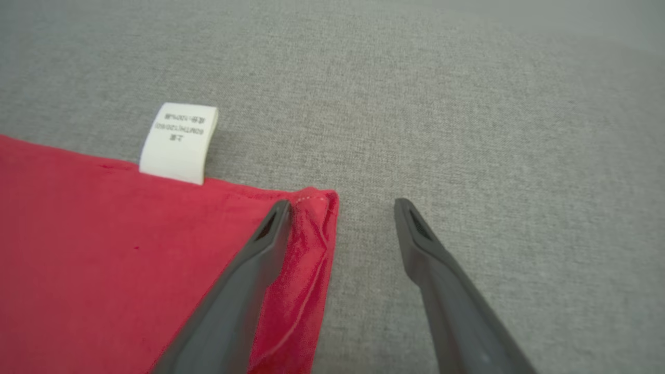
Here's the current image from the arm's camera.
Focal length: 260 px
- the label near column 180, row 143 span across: 1 inch
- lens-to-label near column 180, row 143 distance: 4 inches
